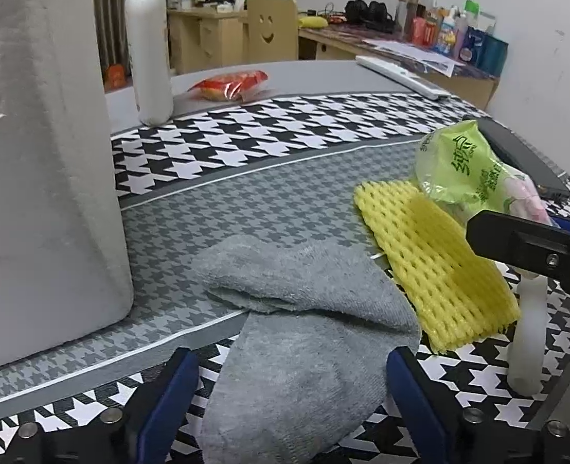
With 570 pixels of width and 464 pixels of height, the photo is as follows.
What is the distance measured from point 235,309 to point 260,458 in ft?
0.245

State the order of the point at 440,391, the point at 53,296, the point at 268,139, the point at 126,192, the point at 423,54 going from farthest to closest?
1. the point at 423,54
2. the point at 268,139
3. the point at 126,192
4. the point at 53,296
5. the point at 440,391

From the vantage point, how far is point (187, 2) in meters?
1.987

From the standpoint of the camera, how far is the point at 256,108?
1.027 ft

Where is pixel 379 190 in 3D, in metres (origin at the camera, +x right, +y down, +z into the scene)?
(0.060, -0.027, 0.193)

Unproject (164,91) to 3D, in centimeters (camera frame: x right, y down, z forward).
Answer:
(-11.4, -13.6, 26.7)

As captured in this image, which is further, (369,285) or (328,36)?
(328,36)

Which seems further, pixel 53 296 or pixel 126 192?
pixel 126 192

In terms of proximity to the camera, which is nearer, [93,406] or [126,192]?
[93,406]

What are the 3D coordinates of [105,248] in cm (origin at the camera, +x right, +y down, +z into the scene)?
(-6.9, 0.5, 10.8)

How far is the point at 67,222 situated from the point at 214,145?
0.180m

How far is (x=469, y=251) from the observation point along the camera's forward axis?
0.528 ft

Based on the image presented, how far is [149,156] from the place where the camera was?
24.1cm

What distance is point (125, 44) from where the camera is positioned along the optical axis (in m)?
2.716

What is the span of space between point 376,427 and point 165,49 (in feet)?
1.044

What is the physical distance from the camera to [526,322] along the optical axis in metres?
0.133

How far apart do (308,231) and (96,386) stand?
0.140 metres

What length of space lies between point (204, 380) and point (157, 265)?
2.75 inches

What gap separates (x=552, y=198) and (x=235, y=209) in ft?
1.065

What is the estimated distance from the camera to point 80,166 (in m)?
0.088

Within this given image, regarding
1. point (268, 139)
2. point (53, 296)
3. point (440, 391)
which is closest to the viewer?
point (440, 391)

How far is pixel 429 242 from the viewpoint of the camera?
6.53 inches

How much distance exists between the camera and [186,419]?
10.5 cm
